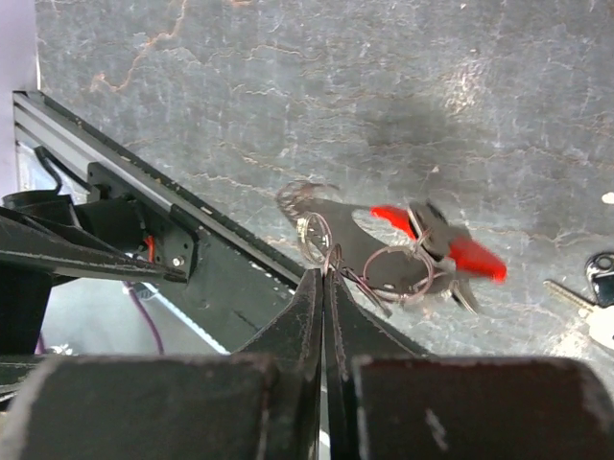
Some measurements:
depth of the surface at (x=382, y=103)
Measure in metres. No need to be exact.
Around 0.28 metres.

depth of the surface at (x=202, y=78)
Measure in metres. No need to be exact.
Around 0.38 metres.

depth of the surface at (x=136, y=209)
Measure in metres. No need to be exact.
Around 0.46 metres.

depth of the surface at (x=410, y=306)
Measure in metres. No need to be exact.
Around 0.30 metres.

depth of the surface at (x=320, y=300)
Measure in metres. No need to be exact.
Around 0.11 metres.

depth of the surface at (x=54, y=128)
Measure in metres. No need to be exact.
Around 0.56 metres.

